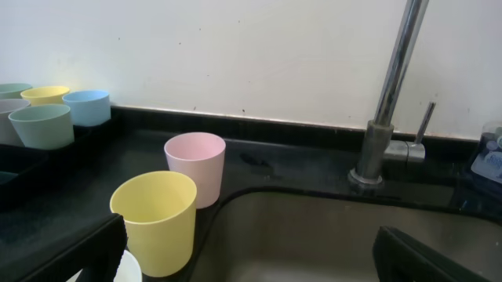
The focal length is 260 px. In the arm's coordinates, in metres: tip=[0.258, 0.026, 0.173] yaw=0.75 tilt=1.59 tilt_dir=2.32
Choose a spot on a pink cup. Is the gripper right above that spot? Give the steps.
Pink cup: at (196, 167)
Going straight down, the gripper lands: below the image
Error right in the image ≈ -0.067 m
Error up in the image ≈ 0.185 m
Image right, in the arm's axes = (cos(yaw), sin(yaw)) = (cos(0.75), sin(0.75)) = (0.732, 0.682)
Image up, in the arm's axes = (-sin(yaw), cos(yaw)) = (-0.682, 0.732)
Move = error right * image right + error up * image up = -0.067 * (0.732, 0.682) + 0.185 * (-0.682, 0.732) = (-0.175, 0.090) m
Goal = tip + move = (0.258, 0.026) + (-0.175, 0.090) = (0.083, 0.116) m
Length of the move = sqrt((-0.175)^2 + 0.090^2) = 0.197 m
Lined up (within 0.02 m)? 0.197 >= 0.02, so no
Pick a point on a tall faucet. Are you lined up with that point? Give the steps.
Tall faucet: at (392, 94)
Going straight down, the gripper lands: below the image
Error right in the image ≈ 0.191 m
Error up in the image ≈ 0.277 m
Image right, in the arm's axes = (cos(yaw), sin(yaw)) = (cos(0.75), sin(0.75)) = (0.732, 0.682)
Image up, in the arm's axes = (-sin(yaw), cos(yaw)) = (-0.682, 0.732)
Move = error right * image right + error up * image up = 0.191 * (0.732, 0.682) + 0.277 * (-0.682, 0.732) = (-0.049, 0.333) m
Goal = tip + move = (0.258, 0.026) + (-0.049, 0.333) = (0.209, 0.359) m
Length of the move = sqrt((-0.049)^2 + 0.333^2) = 0.337 m
Lined up (within 0.02 m)? 0.337 >= 0.02, so no
